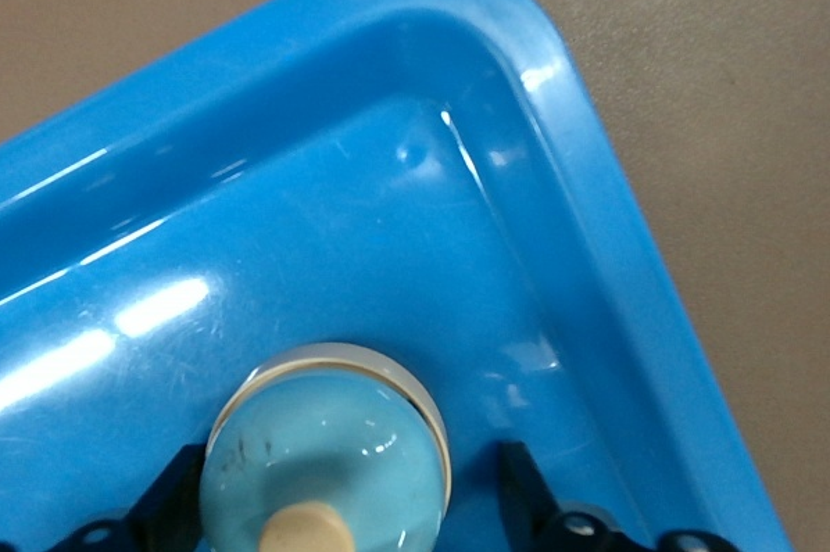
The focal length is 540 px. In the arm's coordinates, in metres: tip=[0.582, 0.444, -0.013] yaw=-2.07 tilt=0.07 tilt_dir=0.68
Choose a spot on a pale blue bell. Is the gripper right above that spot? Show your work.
Pale blue bell: at (328, 481)
Spot straight below the gripper: (353, 456)
Error right in the picture ≈ 0.000 m
Error up in the picture ≈ 0.016 m, after correcting for the viewing angle (in raw pixels, the point is below the landing spot)
Picture right, in the arm's axes = (cos(yaw), sin(yaw)) = (cos(-2.07), sin(-2.07)) = (-0.479, -0.878)
Picture up, in the arm's axes = (-sin(yaw), cos(yaw)) = (0.878, -0.479)
Move = error right × picture right + error up × picture up = 0.000 × (-0.479, -0.878) + 0.016 × (0.878, -0.479) = (0.014, -0.008) m
Goal = tip + move = (0.582, 0.444) + (0.014, -0.008) = (0.596, 0.436) m
Length of the move = √(0.014² + (-0.008)²) = 0.016 m
Lined up (within 0.02 m)? 0.016 < 0.02, so yes
